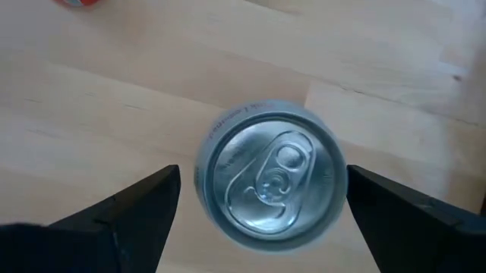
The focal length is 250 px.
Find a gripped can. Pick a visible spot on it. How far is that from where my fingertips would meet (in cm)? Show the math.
Where the fingertips would meet: pixel (266, 178), depth ≈ 10.9 cm
Gripped can: pixel (270, 177), depth ≈ 9.5 cm
Ahead = object depth - fingertip depth = 9.5 - 10.9 = -1.4 cm
Right of the fingertips ≈ 0.0 cm
Down from the fingertips ≈ -0.3 cm
Distance = √(ahead² + right² + down²) = √((-1.4)² + 0.0² + (-0.3)²) = 1.4 cm
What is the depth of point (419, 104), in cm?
21.8
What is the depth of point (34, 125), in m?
0.20
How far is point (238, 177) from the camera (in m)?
0.10
